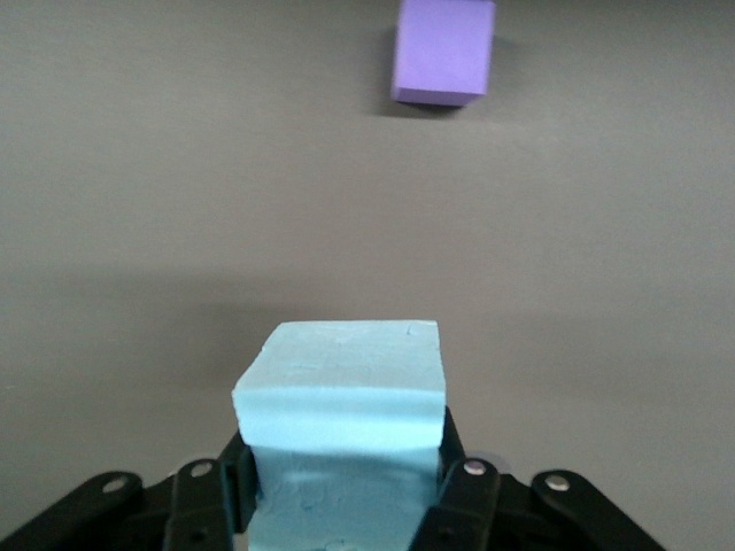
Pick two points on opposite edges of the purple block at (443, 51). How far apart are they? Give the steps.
Real size ≈ 6.6 cm
Edge pixels: (395, 47), (489, 55)
Size in pixels = sqrt((489 - 395)^2 + (55 - 47)^2) = 94 px
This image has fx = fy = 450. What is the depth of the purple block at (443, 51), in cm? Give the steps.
Depth = focal length * real size / size in pixels = 450 * 6.6 / 94 = 31.6 cm
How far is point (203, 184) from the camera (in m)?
0.378
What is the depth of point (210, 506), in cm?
9.6
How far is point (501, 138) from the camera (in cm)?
37.4
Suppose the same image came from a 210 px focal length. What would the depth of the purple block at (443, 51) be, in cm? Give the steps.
Depth = focal length * real size / size in pixels = 210 * 6.6 / 94 = 14.7 cm
